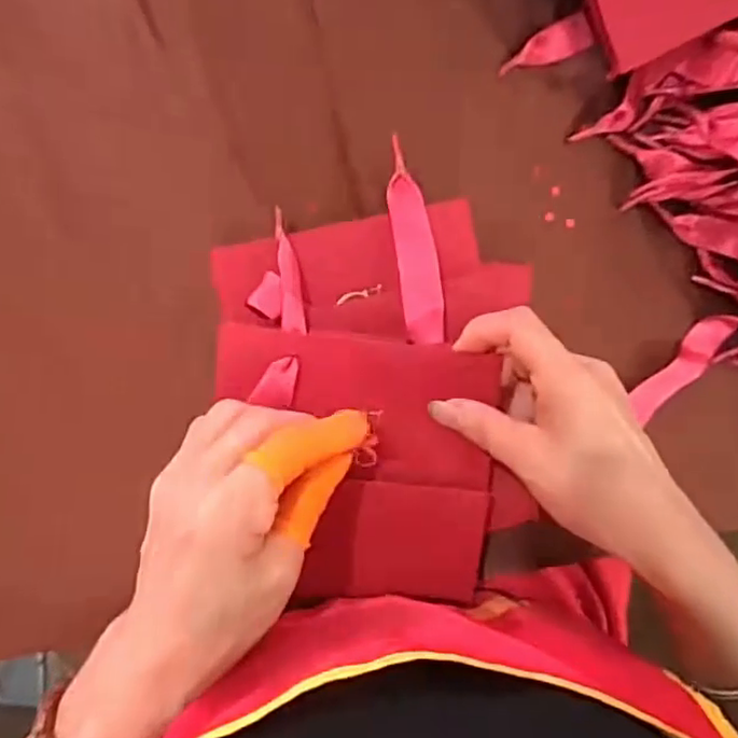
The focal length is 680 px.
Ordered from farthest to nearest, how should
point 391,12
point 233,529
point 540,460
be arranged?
point 391,12 → point 540,460 → point 233,529

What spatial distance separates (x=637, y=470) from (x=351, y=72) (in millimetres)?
267

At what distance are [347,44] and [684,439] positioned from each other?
0.309 metres

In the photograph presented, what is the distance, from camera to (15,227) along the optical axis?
0.847 meters

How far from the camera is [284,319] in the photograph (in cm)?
33.0

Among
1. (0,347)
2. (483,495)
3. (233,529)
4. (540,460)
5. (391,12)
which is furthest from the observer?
(0,347)

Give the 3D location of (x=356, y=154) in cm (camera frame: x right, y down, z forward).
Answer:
(-0.7, -13.1, 39.9)

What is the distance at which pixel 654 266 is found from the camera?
39.0 centimetres

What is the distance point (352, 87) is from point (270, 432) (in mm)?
223

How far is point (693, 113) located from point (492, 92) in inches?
4.51

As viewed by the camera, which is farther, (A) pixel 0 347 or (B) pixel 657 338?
(A) pixel 0 347

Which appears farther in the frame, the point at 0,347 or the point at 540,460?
the point at 0,347

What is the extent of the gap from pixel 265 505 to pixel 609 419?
0.147m

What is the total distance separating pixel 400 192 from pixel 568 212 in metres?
0.106

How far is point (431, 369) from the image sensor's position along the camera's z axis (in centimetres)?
33.6

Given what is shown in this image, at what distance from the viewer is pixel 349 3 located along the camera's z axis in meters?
0.375

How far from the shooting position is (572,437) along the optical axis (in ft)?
0.936

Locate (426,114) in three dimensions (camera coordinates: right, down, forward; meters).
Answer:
(0.035, -0.154, 0.391)

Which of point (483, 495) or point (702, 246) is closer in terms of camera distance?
point (483, 495)

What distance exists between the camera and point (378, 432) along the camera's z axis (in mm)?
340

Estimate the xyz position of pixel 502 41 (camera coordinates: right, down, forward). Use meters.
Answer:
(0.079, -0.192, 0.377)

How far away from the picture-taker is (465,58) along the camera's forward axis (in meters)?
0.381

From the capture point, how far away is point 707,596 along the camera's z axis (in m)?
0.286
